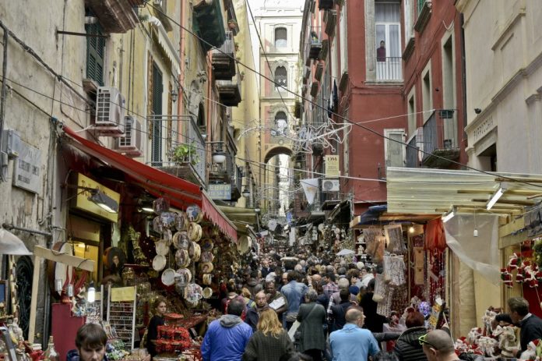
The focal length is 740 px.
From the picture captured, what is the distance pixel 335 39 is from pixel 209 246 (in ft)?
58.5

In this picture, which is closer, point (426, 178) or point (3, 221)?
point (3, 221)

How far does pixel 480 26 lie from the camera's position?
1314 centimetres

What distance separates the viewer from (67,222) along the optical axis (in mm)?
10195

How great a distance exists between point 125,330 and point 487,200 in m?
5.41

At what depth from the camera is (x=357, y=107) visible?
24359 millimetres

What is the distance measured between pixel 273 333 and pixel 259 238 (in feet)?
131

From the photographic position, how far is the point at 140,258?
13.7m

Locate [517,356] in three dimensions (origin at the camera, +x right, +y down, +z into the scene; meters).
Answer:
(2.51, 1.79, 7.48)

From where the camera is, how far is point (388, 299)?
13328 millimetres

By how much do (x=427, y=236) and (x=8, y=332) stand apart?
9.33 metres

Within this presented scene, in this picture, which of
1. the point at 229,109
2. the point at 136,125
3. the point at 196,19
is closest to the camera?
the point at 136,125

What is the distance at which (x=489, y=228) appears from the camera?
10.4 meters

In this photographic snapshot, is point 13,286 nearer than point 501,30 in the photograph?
Yes

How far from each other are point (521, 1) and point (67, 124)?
662 centimetres

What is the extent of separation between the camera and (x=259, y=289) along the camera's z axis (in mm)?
13906

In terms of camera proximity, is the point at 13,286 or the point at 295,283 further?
the point at 295,283

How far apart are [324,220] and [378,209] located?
2269cm

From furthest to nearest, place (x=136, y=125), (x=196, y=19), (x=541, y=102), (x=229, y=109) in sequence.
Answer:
(x=229, y=109) > (x=196, y=19) > (x=136, y=125) > (x=541, y=102)

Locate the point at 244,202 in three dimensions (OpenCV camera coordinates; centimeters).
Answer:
(-175, 146, 4928)

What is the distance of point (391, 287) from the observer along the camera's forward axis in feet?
44.7

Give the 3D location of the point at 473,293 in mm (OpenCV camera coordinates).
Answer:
(3111, 1731, 11281)

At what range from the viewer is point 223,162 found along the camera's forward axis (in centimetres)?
2712
